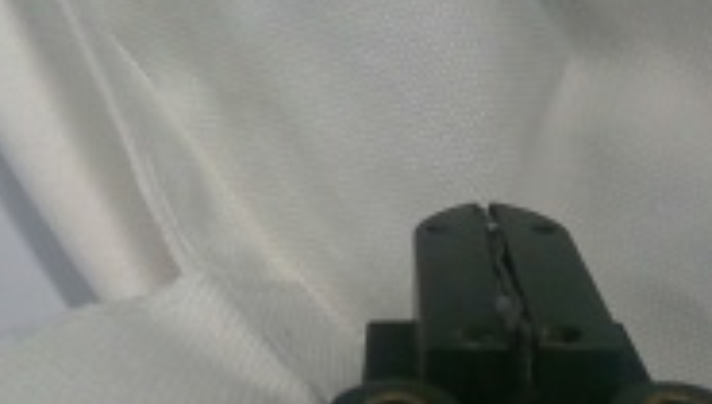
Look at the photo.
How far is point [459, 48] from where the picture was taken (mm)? I'd say 173mm.
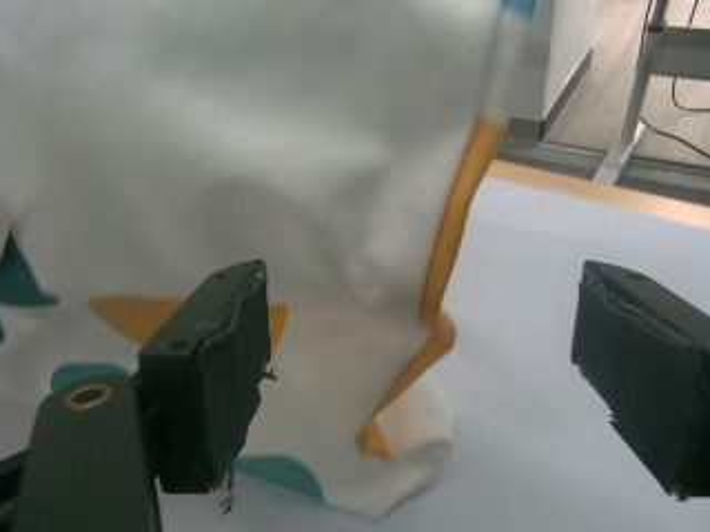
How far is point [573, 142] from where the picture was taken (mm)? I'd say 1692mm.
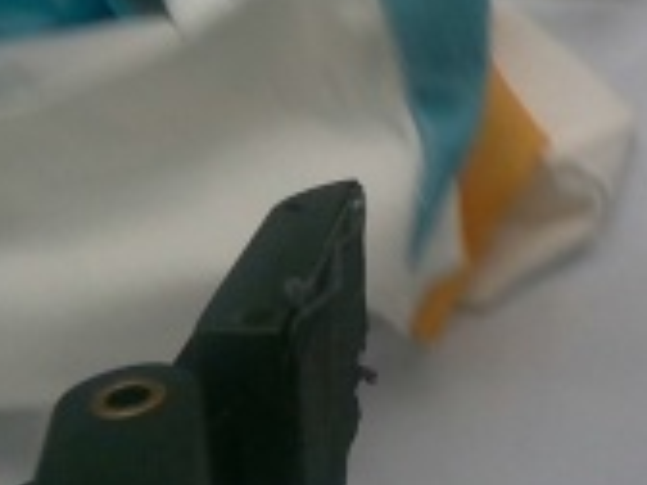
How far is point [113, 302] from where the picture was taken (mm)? I'd say 187mm.
